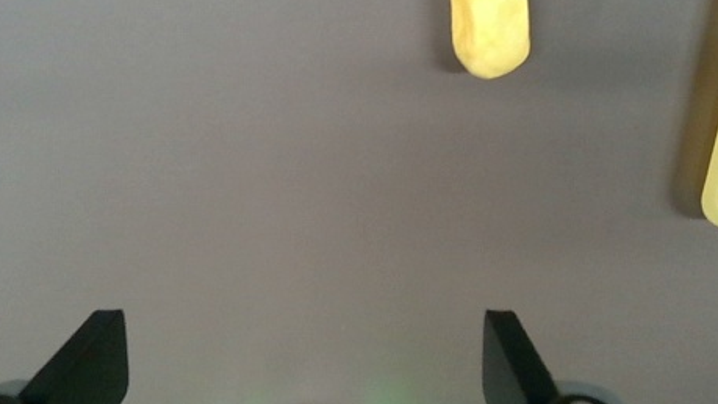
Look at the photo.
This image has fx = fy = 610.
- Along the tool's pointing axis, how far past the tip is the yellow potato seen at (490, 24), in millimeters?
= 285
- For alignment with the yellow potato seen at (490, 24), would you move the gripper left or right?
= right
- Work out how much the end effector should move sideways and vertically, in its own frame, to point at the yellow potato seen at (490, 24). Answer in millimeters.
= right 116 / up 108
